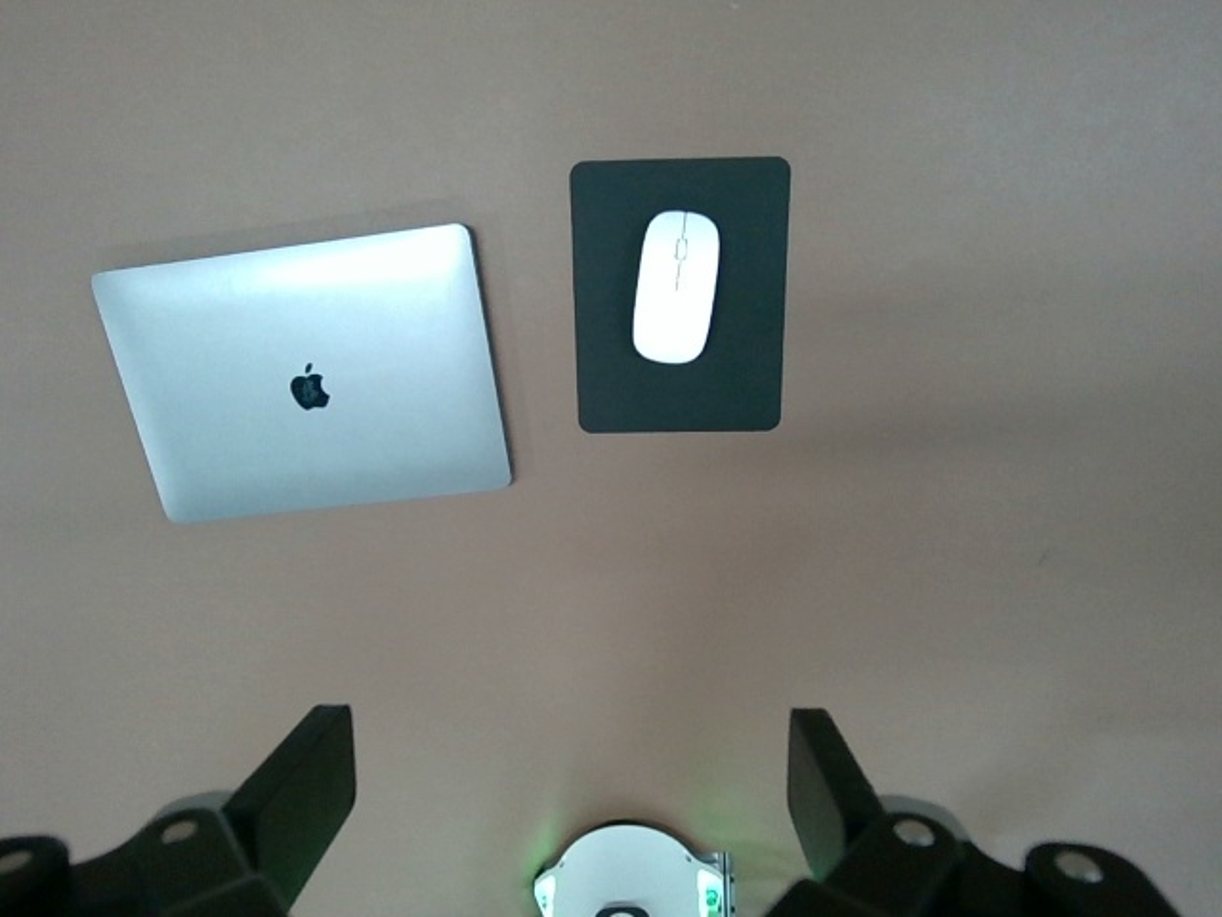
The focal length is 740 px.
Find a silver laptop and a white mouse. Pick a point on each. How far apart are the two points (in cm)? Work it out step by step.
Silver laptop: at (302, 377), depth ≈ 59.5 cm
White mouse: at (680, 253), depth ≈ 54.2 cm
Offset across the image ≈ 31.2 cm
Depth offset = 59.5 − 54.2 = 5.3 cm
Straight-line distance = √(offset across the image² + depth offset²) = √(31.2² + 5.3²) = 31.6 cm
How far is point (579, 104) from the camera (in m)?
0.539
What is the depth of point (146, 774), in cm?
72.6
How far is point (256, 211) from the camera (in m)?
0.565
